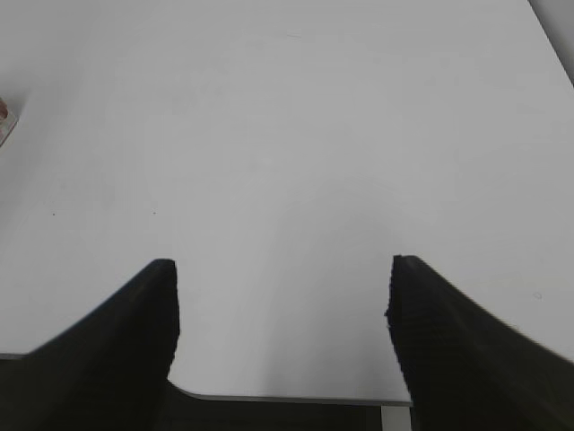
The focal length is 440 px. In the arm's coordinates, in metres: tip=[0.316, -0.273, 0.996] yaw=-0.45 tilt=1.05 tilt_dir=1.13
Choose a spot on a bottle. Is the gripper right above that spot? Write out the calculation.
Bottle: at (4, 121)
Spot straight below the gripper: (286, 429)
Error right in the image ≈ -0.281 m
Error up in the image ≈ 0.282 m
Image right, in the arm's axes = (cos(yaw), sin(yaw)) = (cos(-0.45), sin(-0.45)) = (0.900, -0.435)
Image up, in the arm's axes = (-sin(yaw), cos(yaw)) = (0.435, 0.900)
Move = error right × image right + error up × image up = -0.281 × (0.900, -0.435) + 0.282 × (0.435, 0.900) = (-0.130, 0.376) m
New position = tip + move = (0.316, -0.273) + (-0.130, 0.376) = (0.186, 0.103) m
Length of the move = √((-0.130)² + 0.376²) = 0.398 m
Lined up (within 0.02 m)? 0.398 ≥ 0.02, so no
